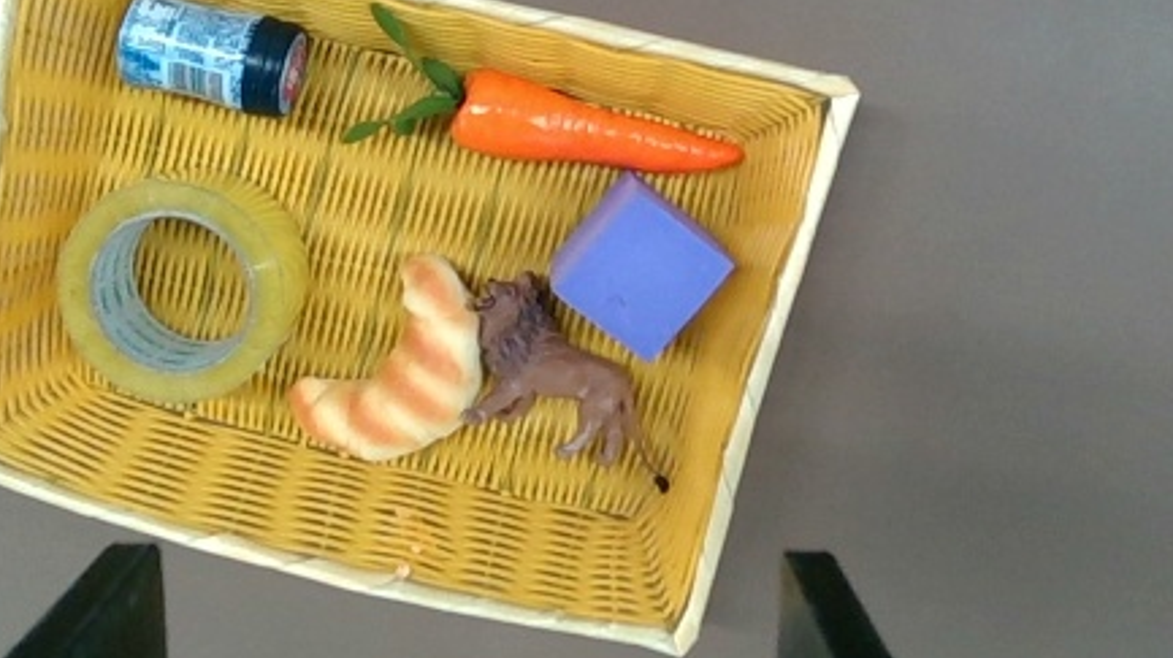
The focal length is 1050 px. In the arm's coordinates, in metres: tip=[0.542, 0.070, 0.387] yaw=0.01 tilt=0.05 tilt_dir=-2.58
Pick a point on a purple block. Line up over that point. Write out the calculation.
Purple block: pixel (637, 269)
Spot straight below the gripper: (553, 205)
Gap right in the picture: about 0.041 m
Gap up in the picture: about -0.022 m
Picture right, in the arm's axes = (cos(yaw), sin(yaw)) = (cos(0.01), sin(0.01)) = (1.000, 0.010)
Picture up, in the arm's axes = (-sin(yaw), cos(yaw)) = (-0.010, 1.000)
Move = gap right * picture right + gap up * picture up = 0.041 * (1.000, 0.010) + (-0.022) * (-0.010, 1.000) = (0.041, -0.022) m
New position = tip + move = (0.542, 0.070) + (0.041, -0.022) = (0.583, 0.048) m
Distance to move = sqrt(0.041^2 + (-0.022)^2) = 0.047 m
Lined up already (within 0.02 m)? 0.047 >= 0.02, so no
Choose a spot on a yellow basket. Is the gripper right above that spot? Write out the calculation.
Yellow basket: pixel (486, 526)
Spot straight below the gripper: (553, 205)
Gap right in the picture: about -0.038 m
Gap up in the picture: about -0.168 m
Picture right, in the arm's axes = (cos(yaw), sin(yaw)) = (cos(0.01), sin(0.01)) = (1.000, 0.010)
Picture up, in the arm's axes = (-sin(yaw), cos(yaw)) = (-0.010, 1.000)
Move = gap right * picture right + gap up * picture up = -0.038 * (1.000, 0.010) + (-0.168) * (-0.010, 1.000) = (-0.036, -0.168) m
New position = tip + move = (0.542, 0.070) + (-0.036, -0.168) = (0.506, -0.098) m
Distance to move = sqrt((-0.036)^2 + (-0.168)^2) = 0.172 m
Lined up (within 0.02 m)? 0.172 >= 0.02, so no
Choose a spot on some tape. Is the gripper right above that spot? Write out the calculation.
Tape: pixel (150, 358)
Spot straight below the gripper: (553, 205)
Gap right in the picture: about -0.203 m
Gap up in the picture: about -0.071 m
Picture right, in the arm's axes = (cos(yaw), sin(yaw)) = (cos(0.01), sin(0.01)) = (1.000, 0.010)
Picture up, in the arm's axes = (-sin(yaw), cos(yaw)) = (-0.010, 1.000)
Move = gap right * picture right + gap up * picture up = -0.203 * (1.000, 0.010) + (-0.071) * (-0.010, 1.000) = (-0.202, -0.073) m
New position = tip + move = (0.542, 0.070) + (-0.202, -0.073) = (0.340, -0.003) m
Distance to move = sqrt((-0.202)^2 + (-0.073)^2) = 0.215 m
Lined up (within 0.02 m)? 0.215 >= 0.02, so no
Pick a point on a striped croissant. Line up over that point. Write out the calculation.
Striped croissant: pixel (377, 418)
Spot straight below the gripper: (553, 205)
Gap right in the picture: about -0.090 m
Gap up in the picture: about -0.105 m
Picture right, in the arm's axes = (cos(yaw), sin(yaw)) = (cos(0.01), sin(0.01)) = (1.000, 0.010)
Picture up, in the arm's axes = (-sin(yaw), cos(yaw)) = (-0.010, 1.000)
Move = gap right * picture right + gap up * picture up = -0.090 * (1.000, 0.010) + (-0.105) * (-0.010, 1.000) = (-0.089, -0.106) m
New position = tip + move = (0.542, 0.070) + (-0.089, -0.106) = (0.453, -0.036) m
Distance to move = sqrt((-0.089)^2 + (-0.106)^2) = 0.138 m
Lined up already (within 0.02 m)? 0.138 >= 0.02, so no
